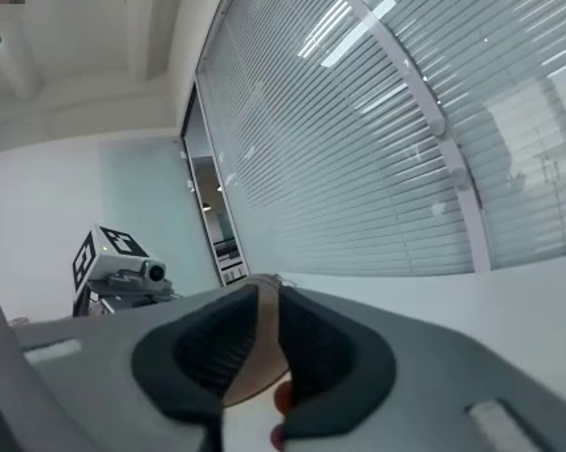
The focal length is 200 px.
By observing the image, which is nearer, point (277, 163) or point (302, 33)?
point (302, 33)

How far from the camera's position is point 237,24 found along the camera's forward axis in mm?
697

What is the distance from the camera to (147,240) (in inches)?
71.92

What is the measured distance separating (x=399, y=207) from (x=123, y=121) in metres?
3.056

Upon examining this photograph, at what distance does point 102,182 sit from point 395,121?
8.165 feet

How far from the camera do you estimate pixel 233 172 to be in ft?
3.629

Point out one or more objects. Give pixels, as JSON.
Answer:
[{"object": "tan case", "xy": [264, 321]}]

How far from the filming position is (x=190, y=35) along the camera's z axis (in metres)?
1.122

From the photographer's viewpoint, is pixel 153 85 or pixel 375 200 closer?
pixel 375 200

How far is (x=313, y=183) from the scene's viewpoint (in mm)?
644

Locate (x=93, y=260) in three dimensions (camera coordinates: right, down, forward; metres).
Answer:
(-0.187, 0.044, 0.155)

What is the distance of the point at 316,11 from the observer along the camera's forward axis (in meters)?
0.391

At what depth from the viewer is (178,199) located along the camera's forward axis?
2032mm

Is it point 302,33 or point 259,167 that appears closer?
point 302,33

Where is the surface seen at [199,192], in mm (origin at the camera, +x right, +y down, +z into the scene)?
(-961, -360, 2154)

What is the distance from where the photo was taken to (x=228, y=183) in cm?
119.3

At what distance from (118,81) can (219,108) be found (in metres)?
2.446

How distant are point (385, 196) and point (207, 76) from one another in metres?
1.448
